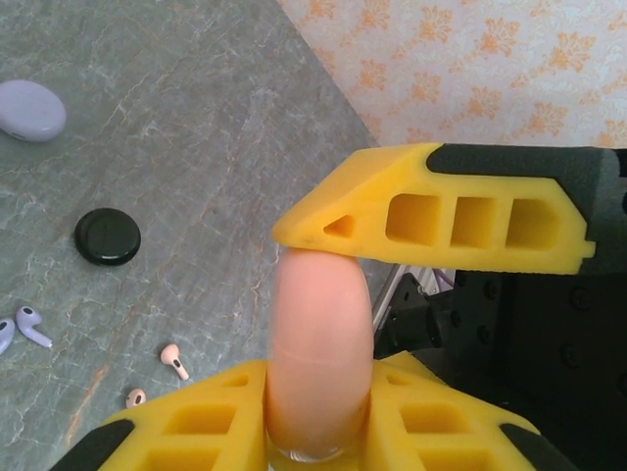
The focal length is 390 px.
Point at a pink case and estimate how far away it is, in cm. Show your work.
Pixel: (318, 325)
Edges: (269, 351), (372, 360)
Size in pixels = √((372 − 269)² + (360 − 351)²) = 103 px
Real size ≈ 2.0 cm
Depth = focal length × real size / size in pixels = 390 × 2.0 / 103 = 7.6 cm
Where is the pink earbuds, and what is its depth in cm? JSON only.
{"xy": [174, 360], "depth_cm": 31.9}
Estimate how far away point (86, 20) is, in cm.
37.5
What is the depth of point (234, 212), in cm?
41.6
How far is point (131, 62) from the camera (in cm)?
39.3
